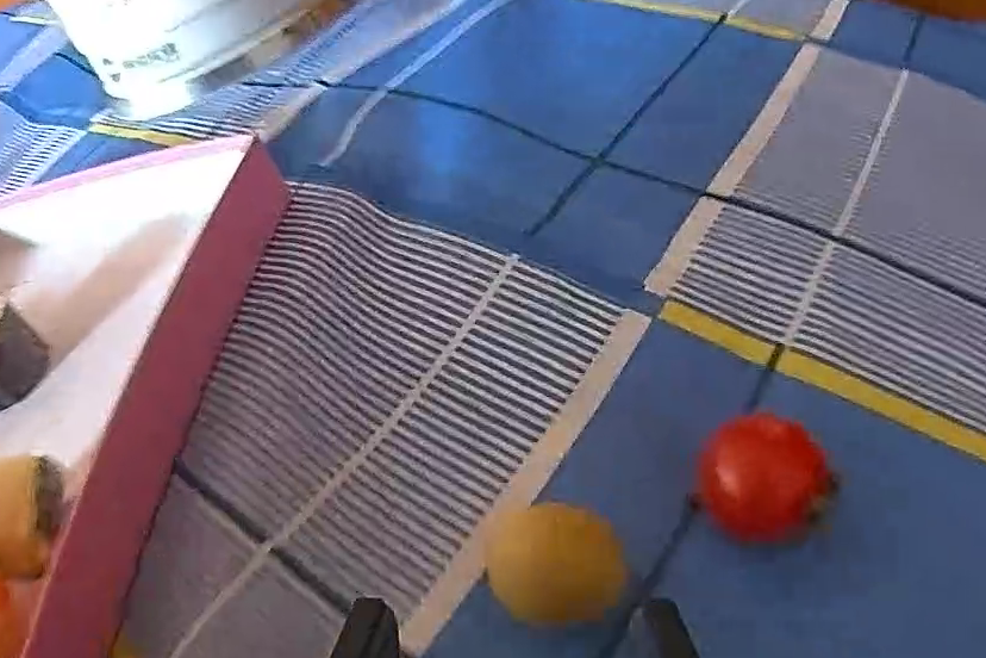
**Going to the red tomato at <761, 476> after the yellow fruit at <555, 563>, would the gripper head left or right?**
right

**Which way, leftward or rightward in the camera's view, must the yellow fruit at <555, 563> be slid to knock into the red tomato at <761, 476>?**
rightward

